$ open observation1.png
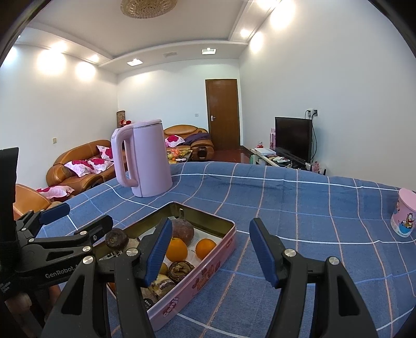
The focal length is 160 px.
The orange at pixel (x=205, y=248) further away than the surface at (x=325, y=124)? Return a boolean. false
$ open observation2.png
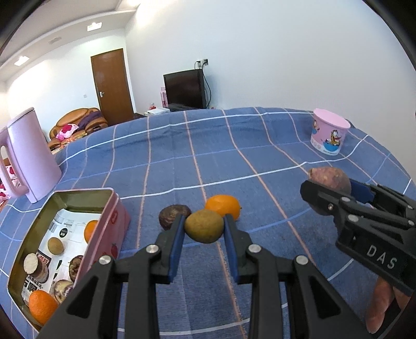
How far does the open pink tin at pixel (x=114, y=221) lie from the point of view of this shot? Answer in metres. 0.153 m
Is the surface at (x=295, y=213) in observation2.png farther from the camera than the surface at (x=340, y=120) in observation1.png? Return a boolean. false
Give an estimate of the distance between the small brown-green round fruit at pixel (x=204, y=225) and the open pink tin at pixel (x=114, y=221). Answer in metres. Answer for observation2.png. 0.112 m
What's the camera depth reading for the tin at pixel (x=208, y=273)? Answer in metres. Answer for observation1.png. 0.183 m
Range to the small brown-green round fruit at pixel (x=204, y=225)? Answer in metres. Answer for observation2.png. 0.104 m
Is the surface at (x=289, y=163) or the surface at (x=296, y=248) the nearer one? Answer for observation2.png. the surface at (x=296, y=248)
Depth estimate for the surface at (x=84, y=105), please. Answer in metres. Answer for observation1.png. 2.396 m
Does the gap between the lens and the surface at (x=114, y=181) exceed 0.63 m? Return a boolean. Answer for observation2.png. false
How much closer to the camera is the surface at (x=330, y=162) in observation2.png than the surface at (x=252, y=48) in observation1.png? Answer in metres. 2.163 m
